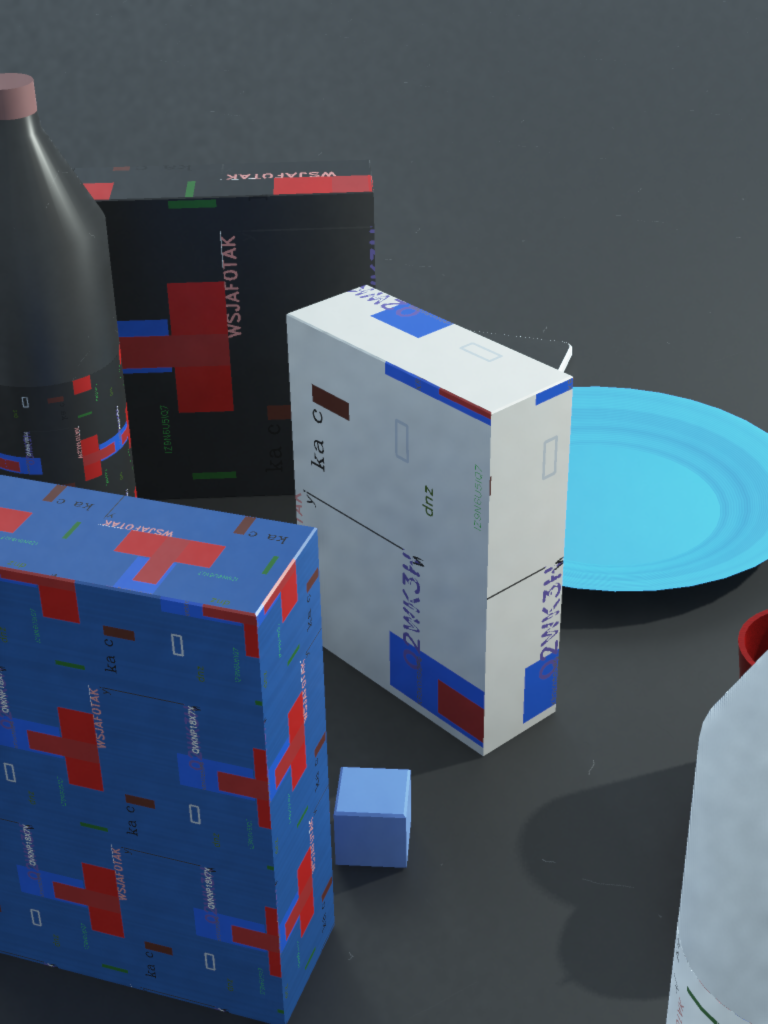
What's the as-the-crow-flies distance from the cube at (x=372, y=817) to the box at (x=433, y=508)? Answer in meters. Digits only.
0.155

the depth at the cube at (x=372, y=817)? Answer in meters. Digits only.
0.752

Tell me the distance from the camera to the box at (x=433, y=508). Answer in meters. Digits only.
0.791

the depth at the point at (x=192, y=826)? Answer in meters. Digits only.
0.641

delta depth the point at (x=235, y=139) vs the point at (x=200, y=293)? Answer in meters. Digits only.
0.716

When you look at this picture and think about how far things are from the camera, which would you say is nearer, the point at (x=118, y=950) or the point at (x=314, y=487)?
point at (x=118, y=950)

